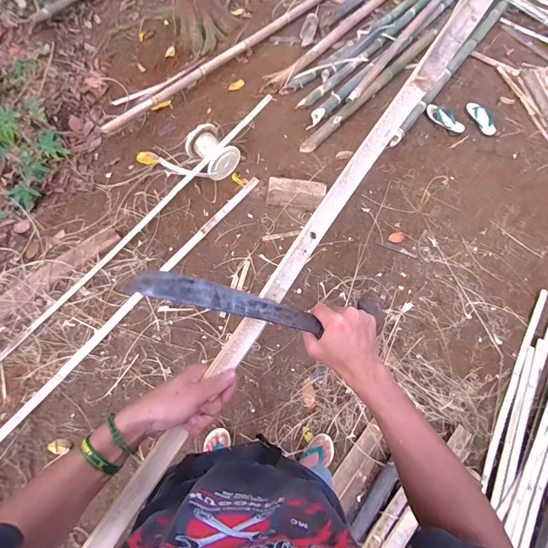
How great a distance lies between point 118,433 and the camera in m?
0.41

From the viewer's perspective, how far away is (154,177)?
5.979 feet

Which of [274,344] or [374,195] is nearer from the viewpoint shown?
[274,344]

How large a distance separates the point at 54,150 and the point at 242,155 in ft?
3.25

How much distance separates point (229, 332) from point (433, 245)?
109.3 centimetres

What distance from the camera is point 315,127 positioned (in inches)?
77.48

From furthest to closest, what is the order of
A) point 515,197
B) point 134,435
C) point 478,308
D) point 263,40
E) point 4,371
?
point 263,40 > point 515,197 > point 478,308 > point 4,371 > point 134,435

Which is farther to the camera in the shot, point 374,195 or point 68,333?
point 374,195

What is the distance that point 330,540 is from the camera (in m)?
0.33

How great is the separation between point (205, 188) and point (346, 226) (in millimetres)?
745

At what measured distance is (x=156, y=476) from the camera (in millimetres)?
453

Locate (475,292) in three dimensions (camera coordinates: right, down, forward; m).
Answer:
(0.960, 0.090, 1.704)

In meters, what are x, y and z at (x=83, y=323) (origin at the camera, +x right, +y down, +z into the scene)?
(-0.824, 0.215, 1.544)

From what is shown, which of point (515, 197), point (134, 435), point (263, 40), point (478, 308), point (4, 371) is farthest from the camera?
point (263, 40)

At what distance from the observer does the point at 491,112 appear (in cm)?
212.1

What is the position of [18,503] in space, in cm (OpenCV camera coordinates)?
(-27.1, 24.3, 37.8)

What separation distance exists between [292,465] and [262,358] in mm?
891

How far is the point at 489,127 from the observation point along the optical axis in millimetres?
2070

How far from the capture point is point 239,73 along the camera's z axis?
2.10 meters

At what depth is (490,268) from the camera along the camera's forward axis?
175.5cm

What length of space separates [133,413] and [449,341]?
1.52 metres

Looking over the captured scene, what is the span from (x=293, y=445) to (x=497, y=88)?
2.37m

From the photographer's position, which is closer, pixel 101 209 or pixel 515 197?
pixel 101 209
